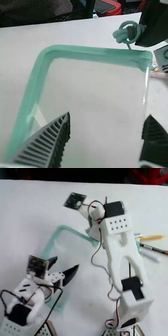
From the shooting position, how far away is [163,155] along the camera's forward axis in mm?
84

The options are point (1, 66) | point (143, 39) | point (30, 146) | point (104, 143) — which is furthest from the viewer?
point (1, 66)

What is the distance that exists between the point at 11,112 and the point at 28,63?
0.119m

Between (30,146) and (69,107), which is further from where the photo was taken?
(69,107)

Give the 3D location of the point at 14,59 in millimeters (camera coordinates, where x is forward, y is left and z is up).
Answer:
(338, 148, 51)

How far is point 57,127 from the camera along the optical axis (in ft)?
0.350

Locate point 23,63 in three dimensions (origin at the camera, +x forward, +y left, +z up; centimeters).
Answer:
(33.0, 12.5, 4.2)

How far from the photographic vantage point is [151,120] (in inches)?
4.35

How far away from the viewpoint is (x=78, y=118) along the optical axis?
249 mm

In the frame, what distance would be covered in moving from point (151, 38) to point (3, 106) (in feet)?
0.769

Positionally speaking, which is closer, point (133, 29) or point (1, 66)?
point (133, 29)

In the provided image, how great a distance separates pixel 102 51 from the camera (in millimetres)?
191

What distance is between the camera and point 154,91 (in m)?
0.305

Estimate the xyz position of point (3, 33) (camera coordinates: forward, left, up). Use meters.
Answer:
(0.407, 0.205, 0.130)

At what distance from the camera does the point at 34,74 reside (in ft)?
0.596

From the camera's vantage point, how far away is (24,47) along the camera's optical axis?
14.40 inches

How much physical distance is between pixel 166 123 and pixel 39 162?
23.7cm

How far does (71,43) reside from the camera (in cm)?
37.8

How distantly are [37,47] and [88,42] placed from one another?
0.390ft

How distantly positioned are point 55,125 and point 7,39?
35.3cm

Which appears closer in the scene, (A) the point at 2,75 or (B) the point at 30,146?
(B) the point at 30,146

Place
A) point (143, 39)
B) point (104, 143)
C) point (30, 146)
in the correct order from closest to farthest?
point (30, 146) < point (143, 39) < point (104, 143)

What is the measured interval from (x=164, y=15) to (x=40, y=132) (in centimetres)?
11.8
